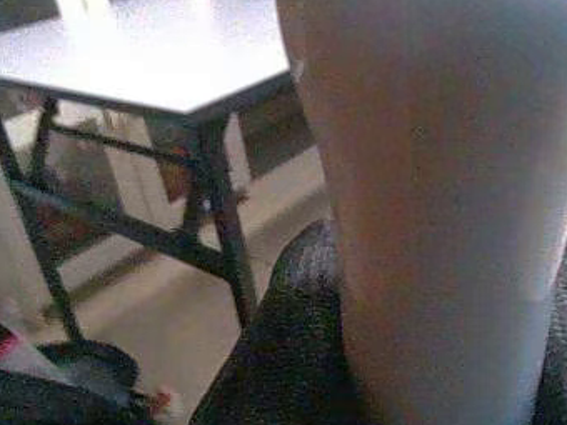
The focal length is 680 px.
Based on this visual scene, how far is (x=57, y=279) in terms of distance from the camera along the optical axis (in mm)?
1274

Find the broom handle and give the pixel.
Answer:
(449,140)

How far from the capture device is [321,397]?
0.209ft

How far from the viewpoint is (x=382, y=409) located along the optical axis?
0.203ft

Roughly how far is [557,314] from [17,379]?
1002 millimetres

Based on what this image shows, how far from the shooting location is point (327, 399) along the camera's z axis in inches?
2.52

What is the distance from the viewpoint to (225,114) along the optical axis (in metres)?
0.68

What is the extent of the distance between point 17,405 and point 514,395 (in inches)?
38.92

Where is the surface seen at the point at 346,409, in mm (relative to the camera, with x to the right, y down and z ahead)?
(6, 19, 65)

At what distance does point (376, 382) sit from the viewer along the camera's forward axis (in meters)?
0.06

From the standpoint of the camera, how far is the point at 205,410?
7.3 centimetres

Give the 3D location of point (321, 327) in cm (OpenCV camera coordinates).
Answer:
(0.4, 1.1, 6.7)

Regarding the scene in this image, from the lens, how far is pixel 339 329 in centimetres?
6.7
